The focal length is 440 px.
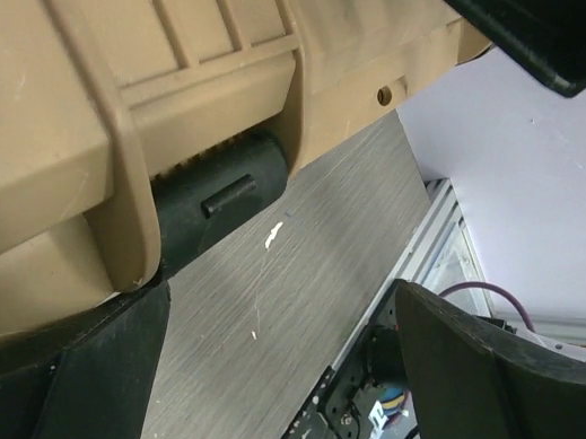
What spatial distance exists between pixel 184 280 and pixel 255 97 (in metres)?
0.243

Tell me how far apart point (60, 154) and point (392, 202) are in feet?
1.675

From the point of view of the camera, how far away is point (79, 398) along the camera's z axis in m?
0.081

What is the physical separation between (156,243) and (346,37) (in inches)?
3.69

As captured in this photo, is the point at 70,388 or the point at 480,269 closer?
the point at 70,388

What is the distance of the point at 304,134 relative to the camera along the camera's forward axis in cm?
13.0

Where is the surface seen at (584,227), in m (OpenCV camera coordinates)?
(0.399, 0.011, 0.607)

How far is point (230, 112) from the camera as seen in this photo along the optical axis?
0.108m

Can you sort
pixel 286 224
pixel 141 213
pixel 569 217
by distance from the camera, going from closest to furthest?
pixel 141 213, pixel 286 224, pixel 569 217

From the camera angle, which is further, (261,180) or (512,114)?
(512,114)

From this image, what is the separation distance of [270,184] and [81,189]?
0.056 meters

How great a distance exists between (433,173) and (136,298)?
0.635 m

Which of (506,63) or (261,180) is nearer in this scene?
(261,180)

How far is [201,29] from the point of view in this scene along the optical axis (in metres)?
0.099

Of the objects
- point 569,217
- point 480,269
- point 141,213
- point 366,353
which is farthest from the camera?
point 480,269

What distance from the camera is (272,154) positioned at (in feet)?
0.415

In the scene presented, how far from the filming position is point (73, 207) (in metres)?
0.081

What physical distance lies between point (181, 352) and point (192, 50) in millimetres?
274

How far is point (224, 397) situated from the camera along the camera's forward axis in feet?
1.151

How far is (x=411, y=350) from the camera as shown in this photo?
12.6 centimetres

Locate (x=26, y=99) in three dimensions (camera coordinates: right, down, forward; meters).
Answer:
(-0.042, -0.019, 0.070)

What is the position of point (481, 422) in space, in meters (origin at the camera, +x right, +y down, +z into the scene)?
(0.036, 0.038, 0.082)

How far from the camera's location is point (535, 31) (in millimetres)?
96
